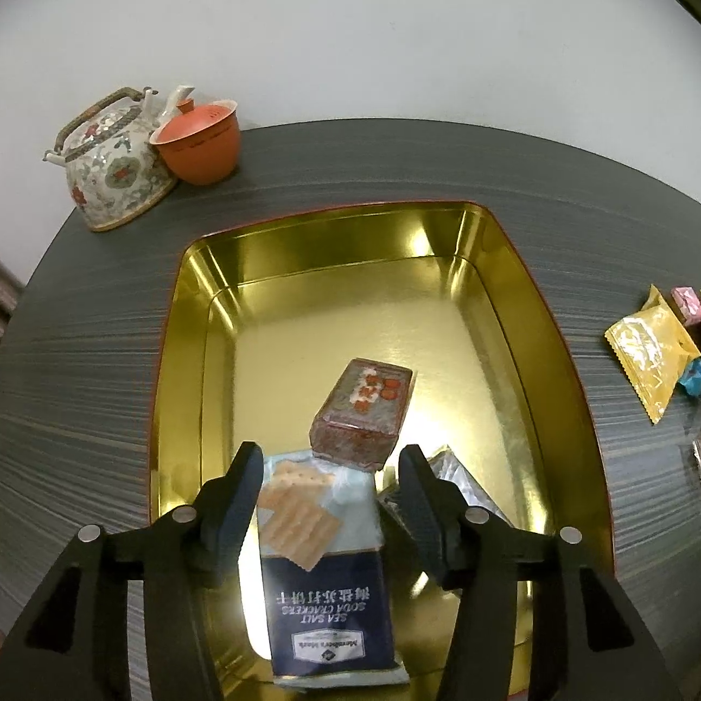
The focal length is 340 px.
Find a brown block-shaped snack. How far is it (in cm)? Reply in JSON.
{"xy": [363, 411], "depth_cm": 12.6}
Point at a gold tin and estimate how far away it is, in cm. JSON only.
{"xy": [181, 343], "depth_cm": 15.5}
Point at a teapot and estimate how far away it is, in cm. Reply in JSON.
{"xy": [116, 164], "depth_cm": 22.4}
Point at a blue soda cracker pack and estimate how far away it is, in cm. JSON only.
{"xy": [327, 582], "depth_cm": 11.4}
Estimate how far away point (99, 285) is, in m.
0.239
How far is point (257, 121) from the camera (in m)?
0.325
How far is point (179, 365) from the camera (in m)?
0.150
